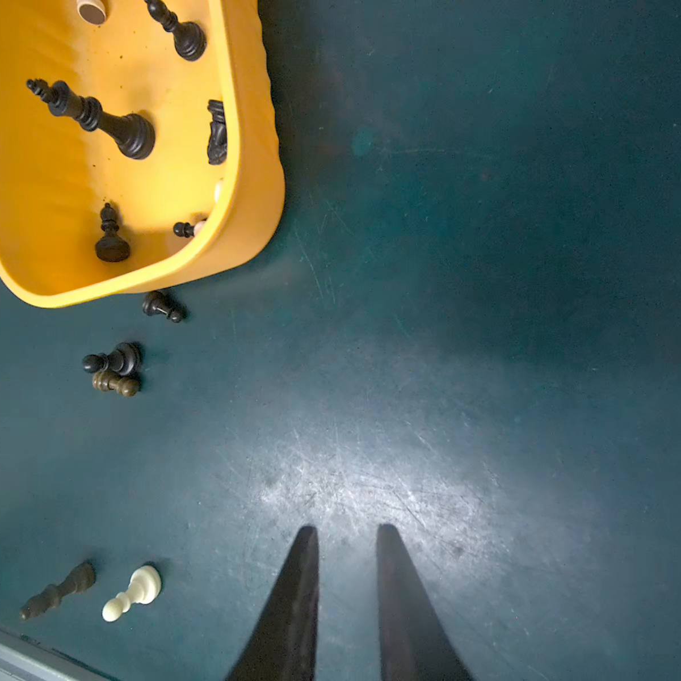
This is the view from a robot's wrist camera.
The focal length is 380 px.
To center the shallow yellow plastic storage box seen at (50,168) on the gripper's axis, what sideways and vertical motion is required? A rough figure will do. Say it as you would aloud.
left by eighteen centimetres, up by seven centimetres
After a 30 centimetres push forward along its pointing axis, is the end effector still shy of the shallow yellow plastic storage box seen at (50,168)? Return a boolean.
false
